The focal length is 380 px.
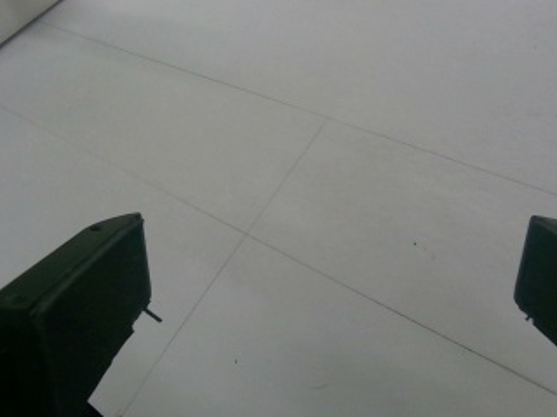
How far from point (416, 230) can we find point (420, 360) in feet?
0.209

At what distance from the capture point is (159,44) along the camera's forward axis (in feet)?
1.042

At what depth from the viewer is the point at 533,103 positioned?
0.216 metres

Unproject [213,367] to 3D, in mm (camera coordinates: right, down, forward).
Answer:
(-31, 75, 180)

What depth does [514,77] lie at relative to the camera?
0.748 ft

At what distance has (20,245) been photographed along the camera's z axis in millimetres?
240

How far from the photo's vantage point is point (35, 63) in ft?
1.108

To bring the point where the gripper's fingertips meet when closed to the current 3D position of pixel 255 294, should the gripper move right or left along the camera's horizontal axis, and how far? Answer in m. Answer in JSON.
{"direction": "left", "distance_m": 0.026}

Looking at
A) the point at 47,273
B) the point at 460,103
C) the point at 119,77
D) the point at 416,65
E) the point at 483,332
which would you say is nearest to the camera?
the point at 47,273

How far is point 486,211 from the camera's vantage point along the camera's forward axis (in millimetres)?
189

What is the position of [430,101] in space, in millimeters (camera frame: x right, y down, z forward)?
(95, -67, 231)

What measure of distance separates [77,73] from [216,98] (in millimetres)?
135

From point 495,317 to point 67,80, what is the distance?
347 mm

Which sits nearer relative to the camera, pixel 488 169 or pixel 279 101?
pixel 488 169

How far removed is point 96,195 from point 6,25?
0.756 feet

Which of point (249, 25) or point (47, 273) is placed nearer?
point (47, 273)

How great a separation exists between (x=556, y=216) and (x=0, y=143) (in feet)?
1.210

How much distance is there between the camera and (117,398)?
0.597ft

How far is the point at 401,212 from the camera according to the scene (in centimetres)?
19.9

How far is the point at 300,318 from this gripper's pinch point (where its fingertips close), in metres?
0.085

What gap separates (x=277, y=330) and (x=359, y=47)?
0.203 metres

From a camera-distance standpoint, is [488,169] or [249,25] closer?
[488,169]

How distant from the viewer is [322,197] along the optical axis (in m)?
0.214

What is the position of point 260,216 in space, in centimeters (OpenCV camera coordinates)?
(-1.0, 0.4, 21.6)

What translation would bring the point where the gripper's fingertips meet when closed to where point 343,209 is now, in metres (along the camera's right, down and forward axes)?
(0.022, -0.006, 0.095)

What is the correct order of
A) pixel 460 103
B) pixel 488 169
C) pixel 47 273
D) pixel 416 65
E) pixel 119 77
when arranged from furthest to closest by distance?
pixel 119 77
pixel 416 65
pixel 460 103
pixel 488 169
pixel 47 273

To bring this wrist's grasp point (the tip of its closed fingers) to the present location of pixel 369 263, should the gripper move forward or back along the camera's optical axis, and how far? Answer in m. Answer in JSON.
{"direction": "forward", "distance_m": 0.077}
